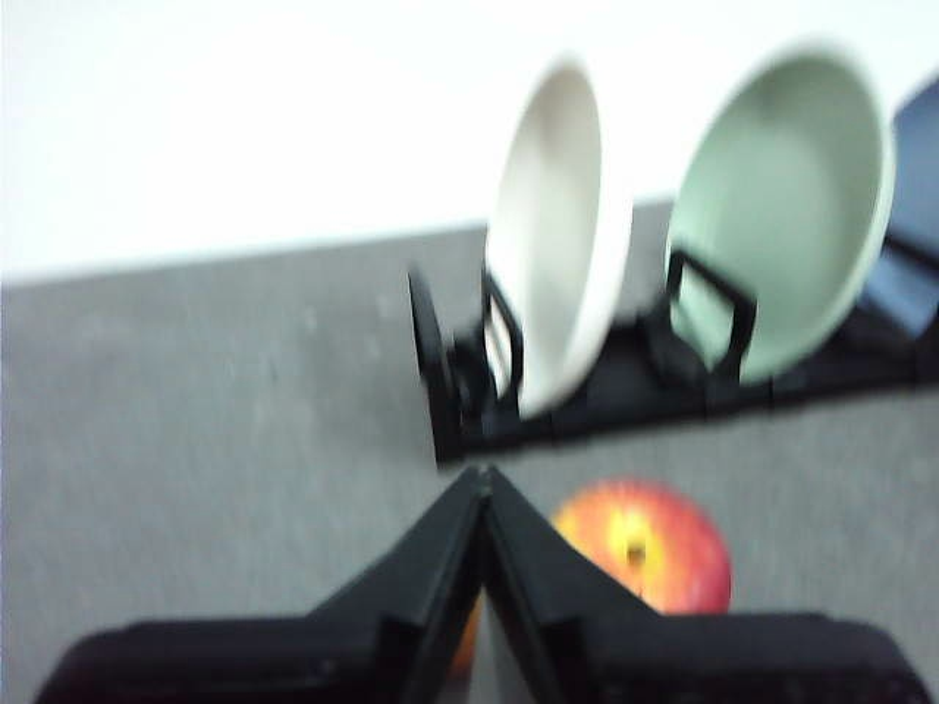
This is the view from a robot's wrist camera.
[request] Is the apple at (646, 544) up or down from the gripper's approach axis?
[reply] Down.
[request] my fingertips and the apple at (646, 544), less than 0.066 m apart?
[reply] No.
